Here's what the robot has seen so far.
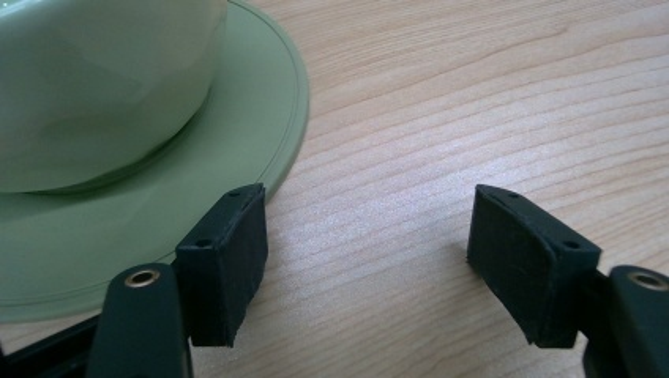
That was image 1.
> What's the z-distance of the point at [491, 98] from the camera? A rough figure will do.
~20 cm
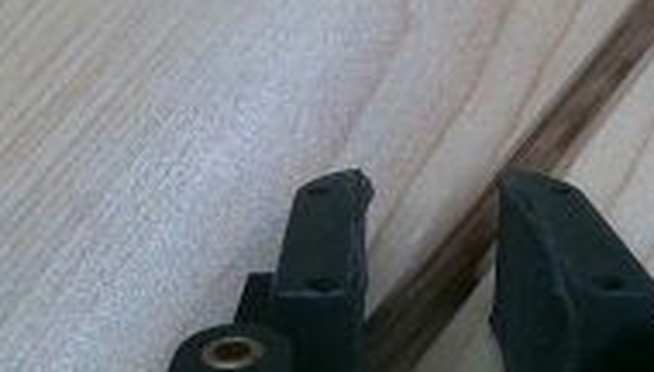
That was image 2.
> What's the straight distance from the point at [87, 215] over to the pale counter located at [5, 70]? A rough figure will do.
~3 cm
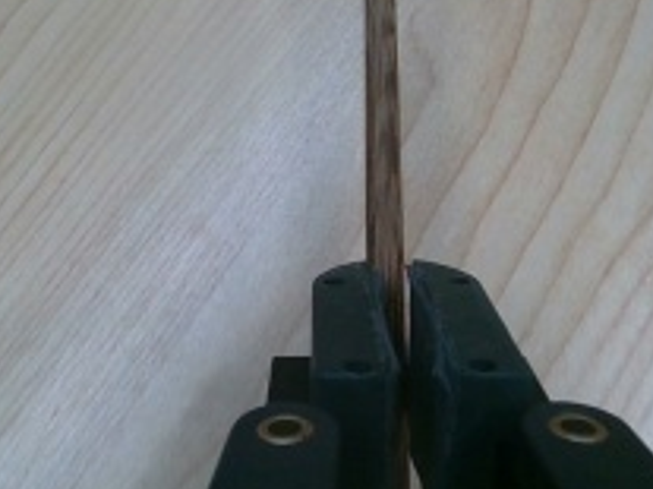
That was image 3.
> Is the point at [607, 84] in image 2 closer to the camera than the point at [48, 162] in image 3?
Yep
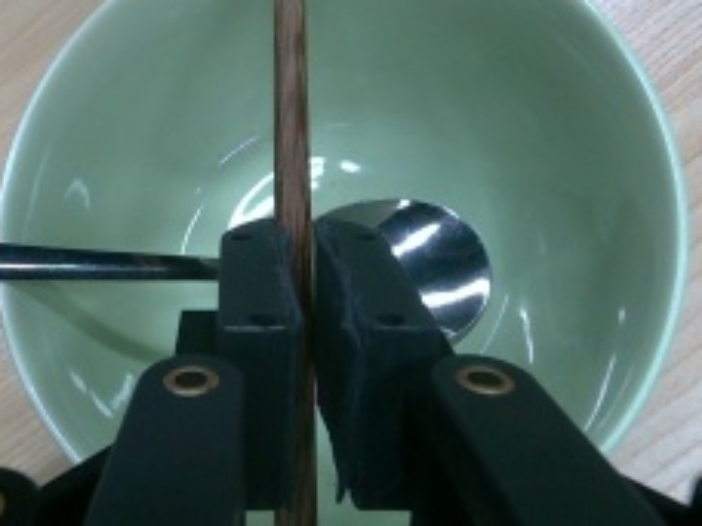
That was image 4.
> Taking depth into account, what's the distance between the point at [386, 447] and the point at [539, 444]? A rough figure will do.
~2 cm
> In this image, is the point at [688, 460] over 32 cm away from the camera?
Nope
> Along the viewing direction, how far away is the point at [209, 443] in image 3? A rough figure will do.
~14 cm
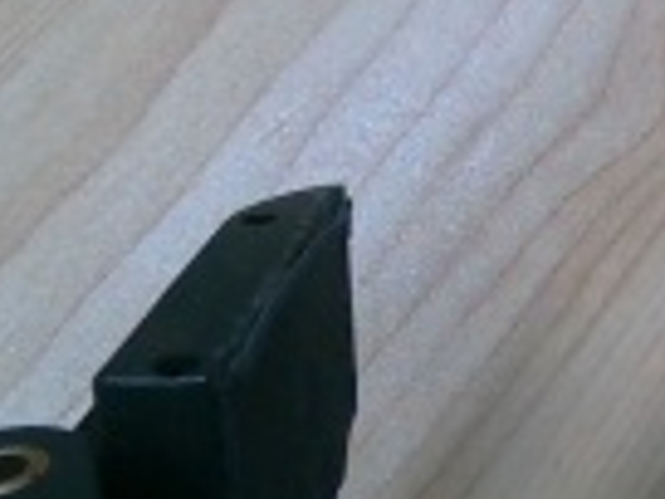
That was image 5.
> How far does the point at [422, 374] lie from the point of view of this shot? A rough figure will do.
~14 cm
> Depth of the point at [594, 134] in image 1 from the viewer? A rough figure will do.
~19 cm
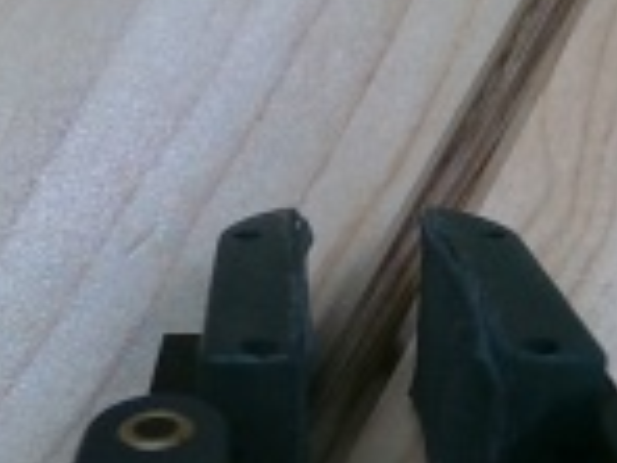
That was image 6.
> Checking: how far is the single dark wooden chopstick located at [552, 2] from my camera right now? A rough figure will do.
~13 cm
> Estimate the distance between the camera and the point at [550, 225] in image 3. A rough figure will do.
~15 cm
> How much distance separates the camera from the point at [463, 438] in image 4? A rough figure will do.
~7 cm
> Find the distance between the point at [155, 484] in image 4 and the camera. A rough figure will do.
~6 cm
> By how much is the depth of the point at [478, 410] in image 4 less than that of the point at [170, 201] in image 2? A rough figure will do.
5 cm
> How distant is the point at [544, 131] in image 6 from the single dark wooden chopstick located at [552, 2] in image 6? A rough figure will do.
~2 cm
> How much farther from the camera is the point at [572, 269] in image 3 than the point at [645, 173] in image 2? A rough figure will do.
3 cm
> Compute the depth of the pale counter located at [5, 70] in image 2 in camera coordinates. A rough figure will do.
~13 cm
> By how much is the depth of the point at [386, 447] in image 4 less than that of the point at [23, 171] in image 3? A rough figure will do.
8 cm
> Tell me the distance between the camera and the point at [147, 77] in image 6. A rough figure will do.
~13 cm
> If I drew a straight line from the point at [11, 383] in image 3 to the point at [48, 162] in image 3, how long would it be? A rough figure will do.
~5 cm
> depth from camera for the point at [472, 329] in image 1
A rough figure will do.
~14 cm
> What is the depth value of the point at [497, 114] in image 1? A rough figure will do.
~19 cm
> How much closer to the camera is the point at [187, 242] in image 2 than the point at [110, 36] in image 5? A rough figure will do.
4 cm
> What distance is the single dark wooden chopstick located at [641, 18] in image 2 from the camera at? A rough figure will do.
~13 cm
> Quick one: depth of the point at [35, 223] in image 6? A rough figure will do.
~12 cm
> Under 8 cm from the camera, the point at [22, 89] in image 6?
Nope
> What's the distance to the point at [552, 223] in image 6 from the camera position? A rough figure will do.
~12 cm
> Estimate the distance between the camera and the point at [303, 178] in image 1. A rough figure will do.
~16 cm
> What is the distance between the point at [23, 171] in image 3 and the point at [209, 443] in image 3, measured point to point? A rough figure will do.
~8 cm
